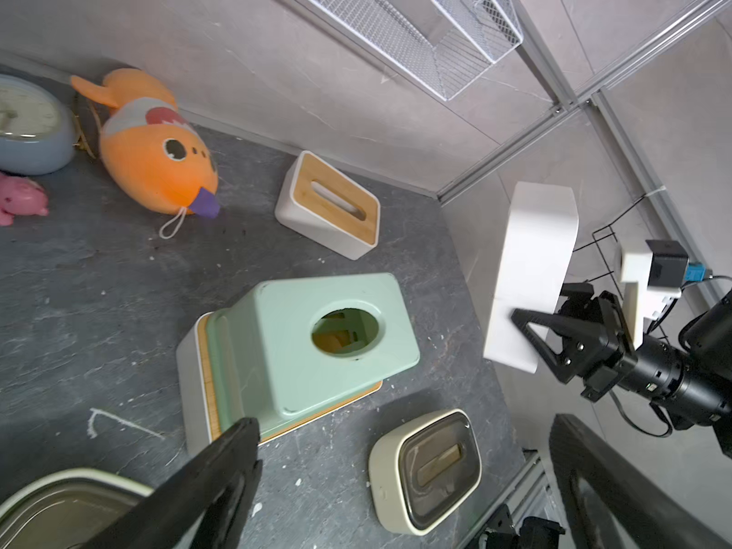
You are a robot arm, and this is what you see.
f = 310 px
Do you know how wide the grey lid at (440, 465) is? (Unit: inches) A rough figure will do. 5 in.
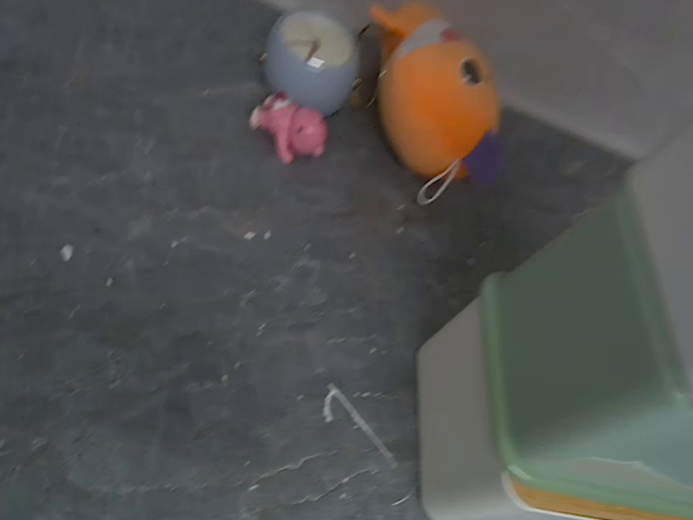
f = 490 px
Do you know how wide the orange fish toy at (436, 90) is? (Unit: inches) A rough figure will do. 4 in.
